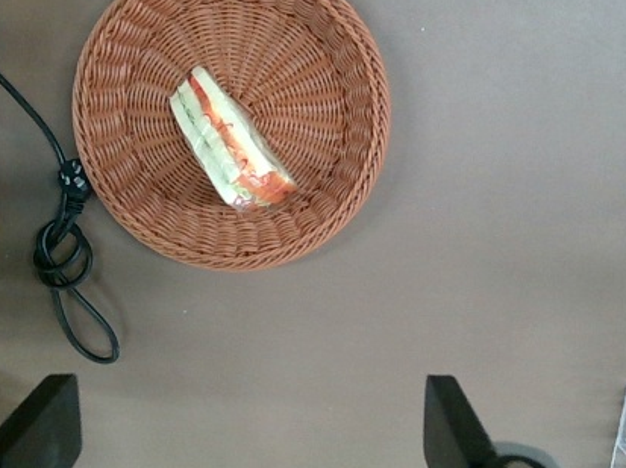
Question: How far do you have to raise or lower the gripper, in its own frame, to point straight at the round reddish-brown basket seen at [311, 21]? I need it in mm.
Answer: 150 mm up

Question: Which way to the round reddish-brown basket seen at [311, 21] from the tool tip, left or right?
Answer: right

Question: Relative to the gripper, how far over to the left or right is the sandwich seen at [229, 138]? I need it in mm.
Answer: 47 mm to the left

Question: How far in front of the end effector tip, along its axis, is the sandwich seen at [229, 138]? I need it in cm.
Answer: approximately 35.1 cm

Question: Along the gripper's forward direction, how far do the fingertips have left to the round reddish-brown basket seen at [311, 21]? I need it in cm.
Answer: approximately 41.8 cm

